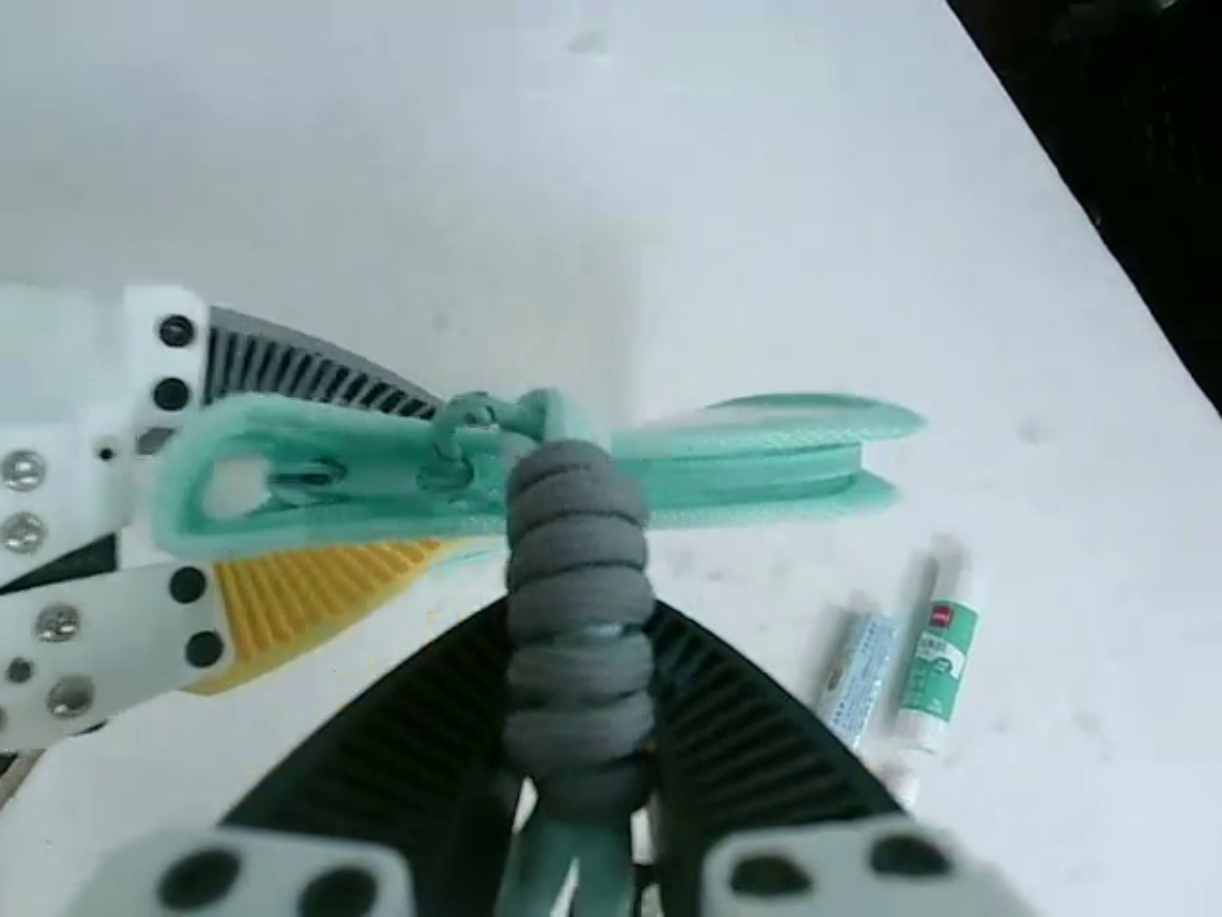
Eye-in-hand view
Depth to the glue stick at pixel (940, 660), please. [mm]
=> I'd say 363 mm.
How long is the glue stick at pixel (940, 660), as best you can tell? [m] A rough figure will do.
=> It's 0.09 m long.
